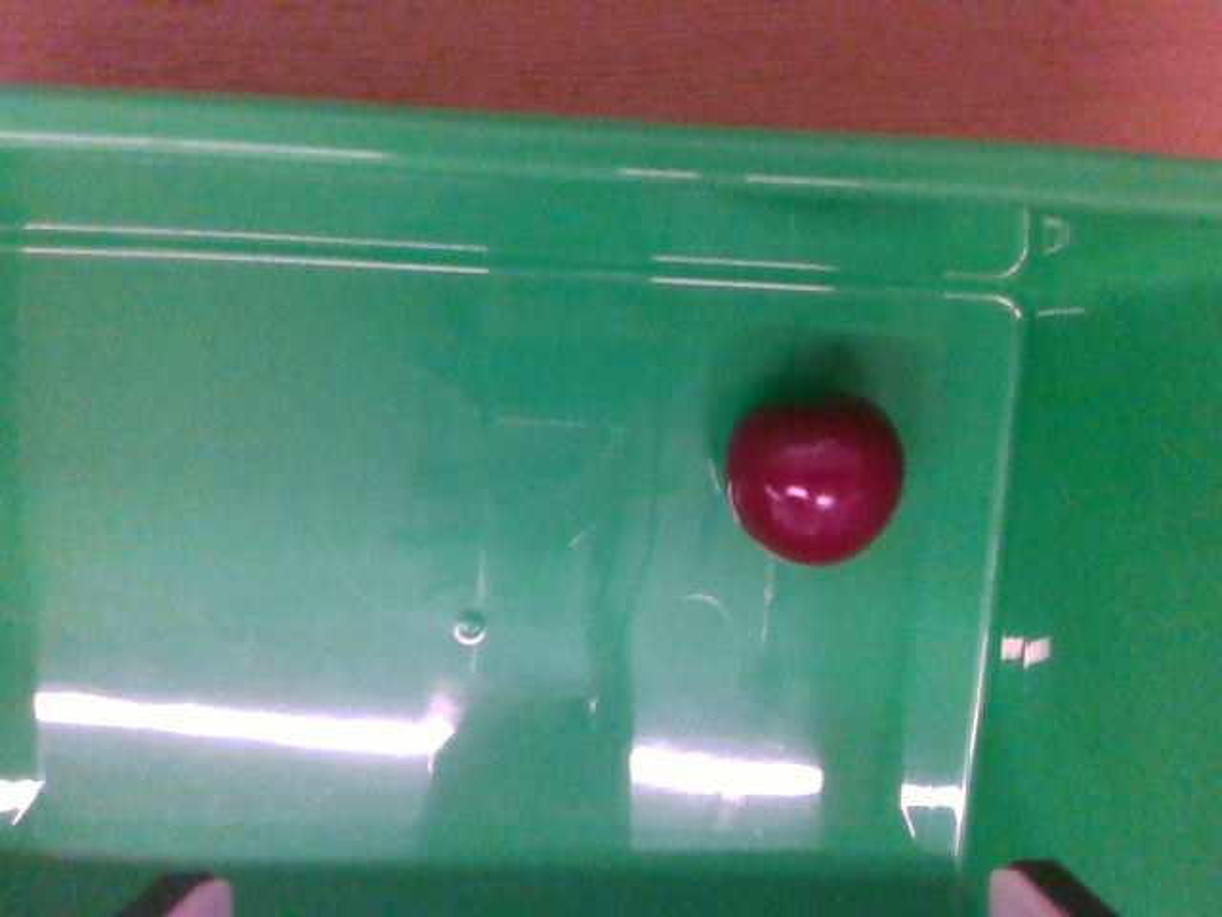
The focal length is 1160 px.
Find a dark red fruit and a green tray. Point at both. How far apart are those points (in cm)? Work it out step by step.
Dark red fruit: at (812, 469), depth ≈ 33.0 cm
Green tray: at (392, 612), depth ≈ 37.5 cm
Offset in the image plane ≈ 13.5 cm
Depth offset = 37.5 − 33.0 = 4.5 cm
Total distance = √(offset in the image plane² + depth offset²) = √(13.5² + 4.5²) = 14.2 cm
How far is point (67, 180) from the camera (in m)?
0.278
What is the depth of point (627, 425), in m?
0.368
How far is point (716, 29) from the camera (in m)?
0.349
